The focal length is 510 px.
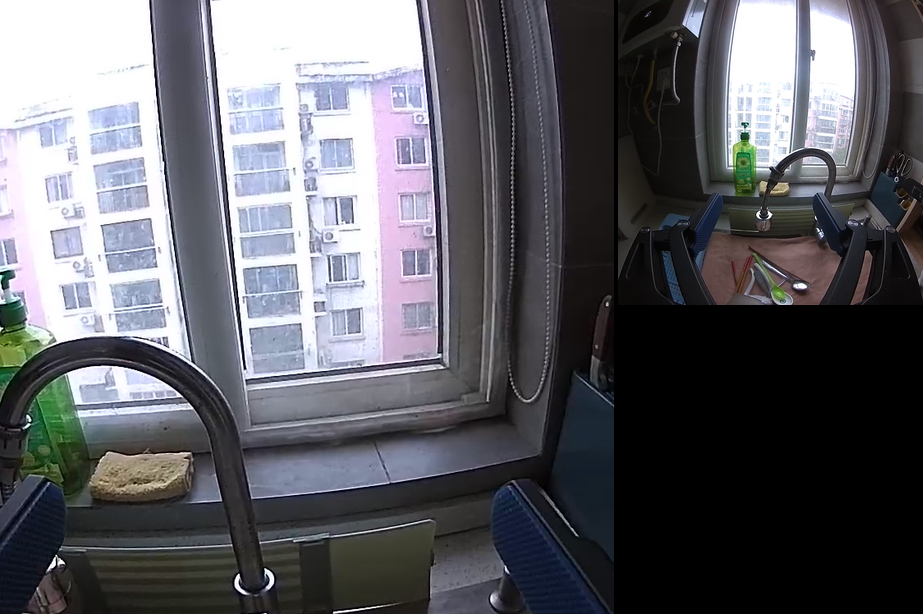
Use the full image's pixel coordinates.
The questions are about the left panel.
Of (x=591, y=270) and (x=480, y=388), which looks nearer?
(x=591, y=270)

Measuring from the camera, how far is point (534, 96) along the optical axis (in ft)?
1.654

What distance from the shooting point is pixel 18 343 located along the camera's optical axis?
509mm

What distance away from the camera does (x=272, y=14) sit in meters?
0.572

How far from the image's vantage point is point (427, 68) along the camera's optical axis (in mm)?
616

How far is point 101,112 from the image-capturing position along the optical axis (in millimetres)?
563

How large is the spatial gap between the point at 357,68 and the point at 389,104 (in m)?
0.062

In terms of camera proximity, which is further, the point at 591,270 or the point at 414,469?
the point at 414,469

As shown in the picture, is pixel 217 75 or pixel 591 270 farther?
pixel 217 75

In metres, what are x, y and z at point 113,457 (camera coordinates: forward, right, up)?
(0.603, -0.250, -0.193)

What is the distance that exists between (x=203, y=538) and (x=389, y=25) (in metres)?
0.691

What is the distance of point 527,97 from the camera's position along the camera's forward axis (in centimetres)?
52.0

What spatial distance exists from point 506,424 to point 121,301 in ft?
1.819

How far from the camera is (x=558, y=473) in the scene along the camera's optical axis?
0.552 meters

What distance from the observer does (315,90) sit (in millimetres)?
610

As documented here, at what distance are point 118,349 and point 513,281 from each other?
50.5cm

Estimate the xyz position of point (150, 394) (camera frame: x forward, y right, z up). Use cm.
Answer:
(67.2, -21.6, -12.0)

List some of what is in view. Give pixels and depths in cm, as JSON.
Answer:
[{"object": "blue utensil holder", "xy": [601, 471], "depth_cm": 45.7}]
